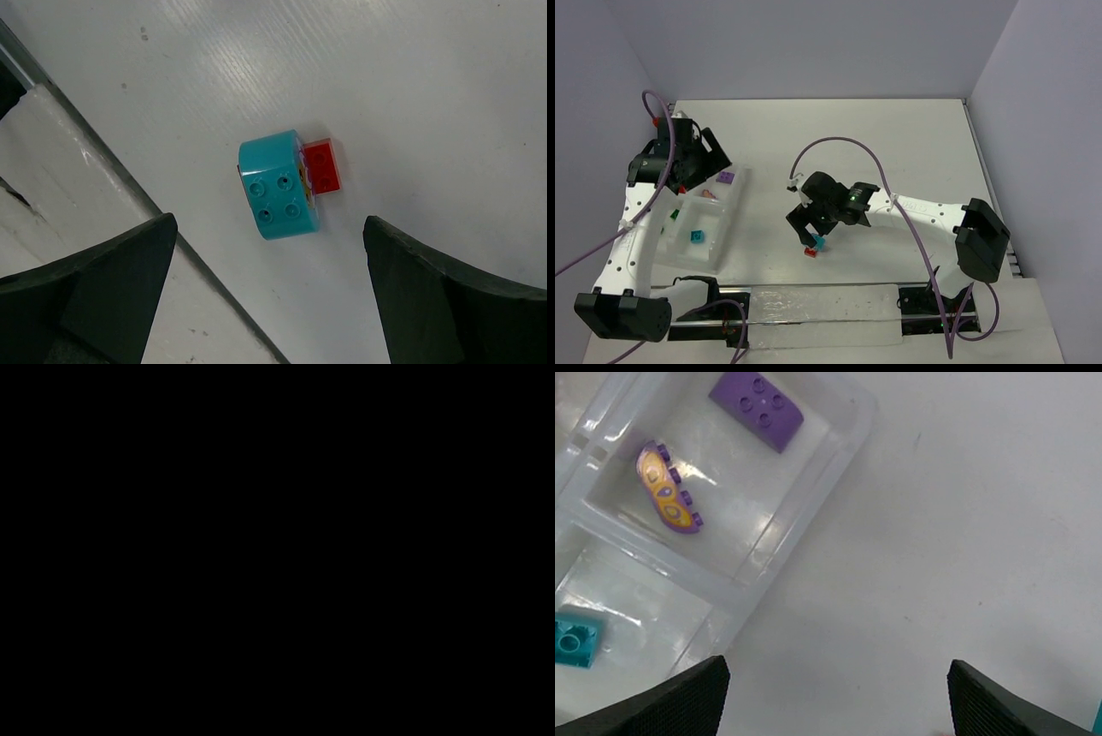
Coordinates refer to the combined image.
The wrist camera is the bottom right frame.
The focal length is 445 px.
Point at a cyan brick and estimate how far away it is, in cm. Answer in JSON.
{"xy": [570, 638], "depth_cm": 30.5}
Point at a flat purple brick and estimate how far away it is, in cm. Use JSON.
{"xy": [756, 407], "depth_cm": 30.6}
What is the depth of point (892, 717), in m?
0.425
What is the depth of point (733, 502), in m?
0.335
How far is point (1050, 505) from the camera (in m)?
0.427
